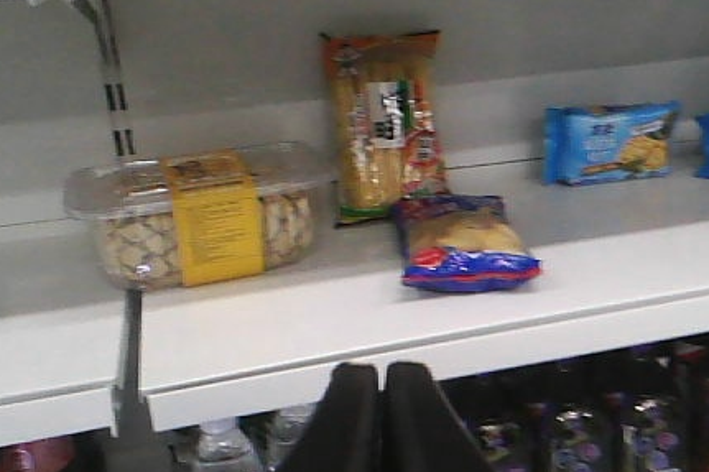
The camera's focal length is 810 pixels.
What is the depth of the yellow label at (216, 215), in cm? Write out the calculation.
Physical size ≈ 7.1 cm
Edge pixels: (175, 223), (258, 207)
Size in the image = √((258 − 175)² + (223 − 207)²) = 85 px
Distance from the camera = focal length × physical size / size in the image = 810 × 7.1 / 85 = 67.7 cm
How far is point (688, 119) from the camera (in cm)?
102.8
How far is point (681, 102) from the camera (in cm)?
101.9
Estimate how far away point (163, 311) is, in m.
0.69
